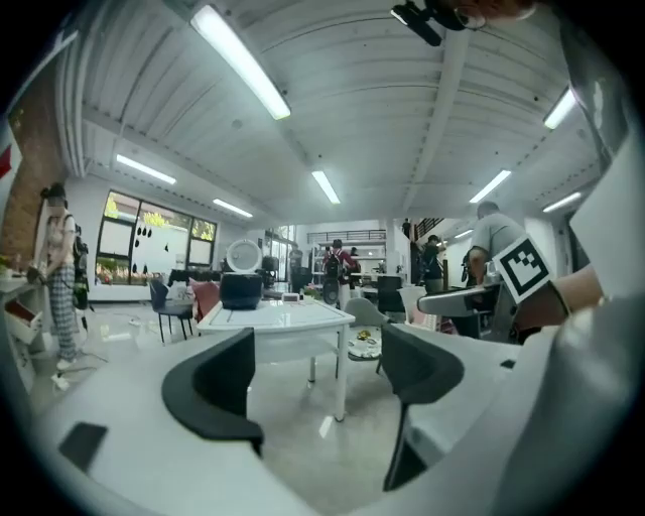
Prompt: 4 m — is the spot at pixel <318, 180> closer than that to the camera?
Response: yes

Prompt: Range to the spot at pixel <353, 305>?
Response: ~1.43 m

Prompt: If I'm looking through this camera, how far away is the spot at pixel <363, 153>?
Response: ~2.14 m

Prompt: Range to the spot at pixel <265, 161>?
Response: ~2.35 m

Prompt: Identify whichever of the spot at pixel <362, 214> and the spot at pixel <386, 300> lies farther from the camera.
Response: the spot at pixel <362, 214>

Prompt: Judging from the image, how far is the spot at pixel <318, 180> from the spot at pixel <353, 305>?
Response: ~2.02 m

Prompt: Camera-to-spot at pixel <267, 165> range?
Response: ~2.47 m

